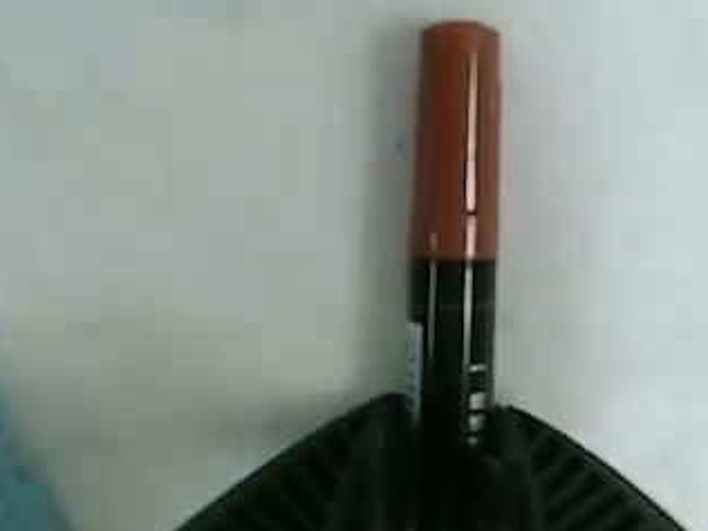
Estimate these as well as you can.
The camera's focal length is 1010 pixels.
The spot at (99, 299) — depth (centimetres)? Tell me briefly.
The spot at (99, 299) sits about 13.3 cm away.
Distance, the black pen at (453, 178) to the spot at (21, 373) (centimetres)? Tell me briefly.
approx 6.0 cm
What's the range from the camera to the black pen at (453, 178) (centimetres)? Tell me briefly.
Approximately 12.8 cm.
